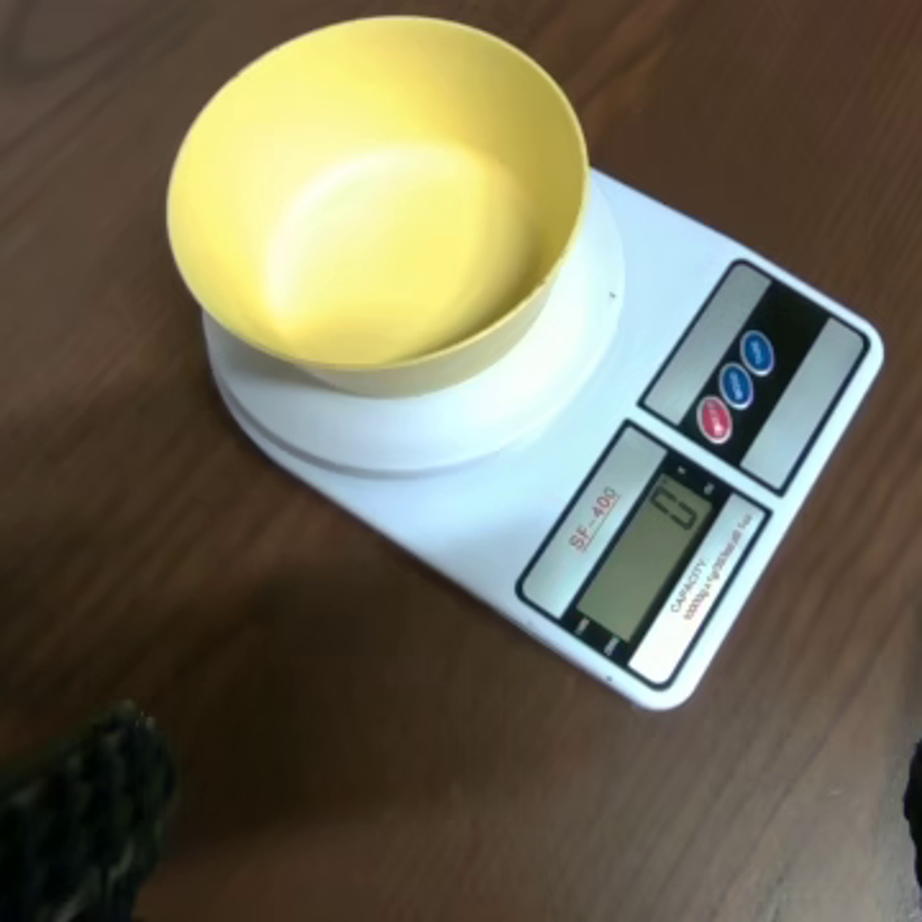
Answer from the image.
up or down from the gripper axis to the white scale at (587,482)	down
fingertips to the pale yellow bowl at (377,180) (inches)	left 2.3, up 1.3, forward 8.8
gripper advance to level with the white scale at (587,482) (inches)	6.4
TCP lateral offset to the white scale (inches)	right 0.5
